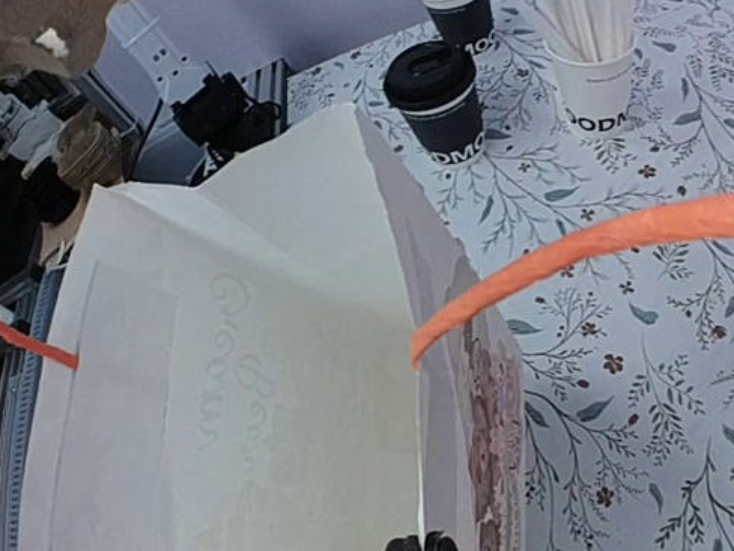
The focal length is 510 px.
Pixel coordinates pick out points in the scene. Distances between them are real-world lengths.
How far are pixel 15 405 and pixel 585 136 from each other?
0.864 m

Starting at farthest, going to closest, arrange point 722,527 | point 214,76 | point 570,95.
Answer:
point 214,76 → point 570,95 → point 722,527

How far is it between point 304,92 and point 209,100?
19.4cm

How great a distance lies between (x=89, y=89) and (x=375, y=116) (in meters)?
0.513

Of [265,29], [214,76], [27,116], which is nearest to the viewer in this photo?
[214,76]

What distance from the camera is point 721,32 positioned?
1.571 feet

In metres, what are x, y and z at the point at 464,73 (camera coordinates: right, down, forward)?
(0.084, -0.182, 0.431)

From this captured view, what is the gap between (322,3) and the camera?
0.709 meters

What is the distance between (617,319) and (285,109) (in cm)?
53.5

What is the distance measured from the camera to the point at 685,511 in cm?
28.7

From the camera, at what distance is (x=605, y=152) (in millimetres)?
462

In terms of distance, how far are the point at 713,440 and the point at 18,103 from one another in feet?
5.304

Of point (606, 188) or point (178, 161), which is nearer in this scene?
point (606, 188)

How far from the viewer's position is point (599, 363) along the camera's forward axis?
369 millimetres

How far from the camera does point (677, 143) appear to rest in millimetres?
433

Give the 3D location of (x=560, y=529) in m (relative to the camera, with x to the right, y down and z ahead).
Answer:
(0.137, 0.184, 0.321)

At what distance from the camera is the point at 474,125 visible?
47.6cm

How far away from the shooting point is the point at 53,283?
75.6 cm

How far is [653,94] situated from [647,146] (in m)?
0.082

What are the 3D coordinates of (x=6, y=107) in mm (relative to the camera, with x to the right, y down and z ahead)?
(-996, -462, 1126)

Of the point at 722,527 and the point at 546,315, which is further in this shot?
the point at 546,315

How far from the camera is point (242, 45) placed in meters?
0.762

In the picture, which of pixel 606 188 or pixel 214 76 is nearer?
pixel 606 188
